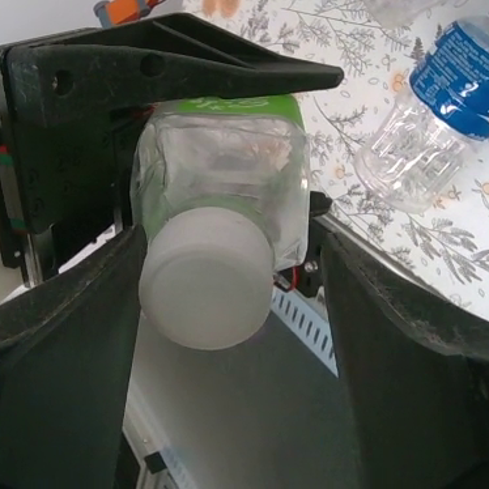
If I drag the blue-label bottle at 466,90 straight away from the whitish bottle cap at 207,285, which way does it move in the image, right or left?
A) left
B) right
B
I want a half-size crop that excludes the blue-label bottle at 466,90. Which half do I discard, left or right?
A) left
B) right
B
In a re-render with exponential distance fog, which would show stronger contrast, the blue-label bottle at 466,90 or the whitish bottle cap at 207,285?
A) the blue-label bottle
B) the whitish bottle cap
B
